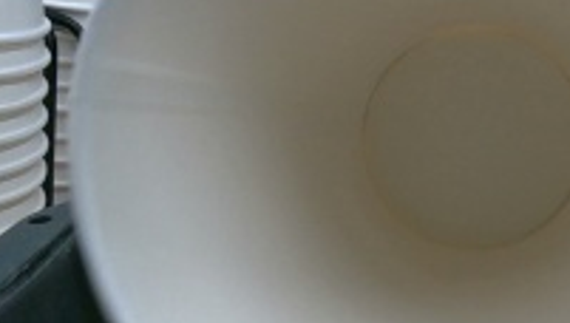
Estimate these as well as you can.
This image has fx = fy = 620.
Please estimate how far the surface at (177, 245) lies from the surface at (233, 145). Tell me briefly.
My estimate is 1.7 cm.
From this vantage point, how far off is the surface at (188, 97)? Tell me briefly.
It's about 8.1 cm away.
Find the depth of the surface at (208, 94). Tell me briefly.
Maybe 8.4 cm.
